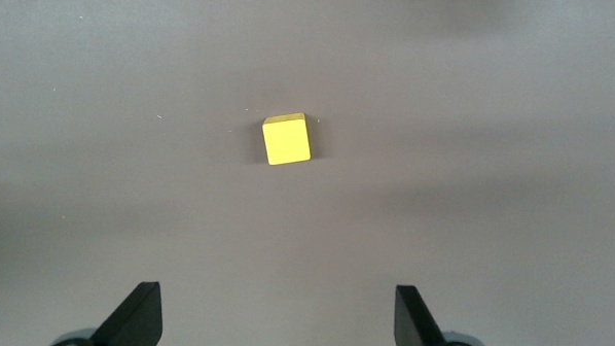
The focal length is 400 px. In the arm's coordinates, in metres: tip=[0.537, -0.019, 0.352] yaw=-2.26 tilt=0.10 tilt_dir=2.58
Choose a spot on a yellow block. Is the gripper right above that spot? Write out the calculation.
Yellow block: at (286, 132)
Going straight down, the gripper lands at: (292, 145)
Offset right in the image: about -0.006 m
Offset up in the image: about 0.016 m
Image right, in the arm's axes = (cos(yaw), sin(yaw)) = (cos(-2.26), sin(-2.26)) = (-0.636, -0.772)
Image up, in the arm's axes = (-sin(yaw), cos(yaw)) = (0.772, -0.636)
Move = offset right * image right + offset up * image up = -0.006 * (-0.636, -0.772) + 0.016 * (0.772, -0.636) = (0.016, -0.006) m
Target = tip + move = (0.537, -0.019) + (0.016, -0.006) = (0.553, -0.025) m
Distance to move = sqrt(0.016^2 + (-0.006)^2) = 0.017 m
Lined up (within 0.02 m)? 0.017 < 0.02, so yes
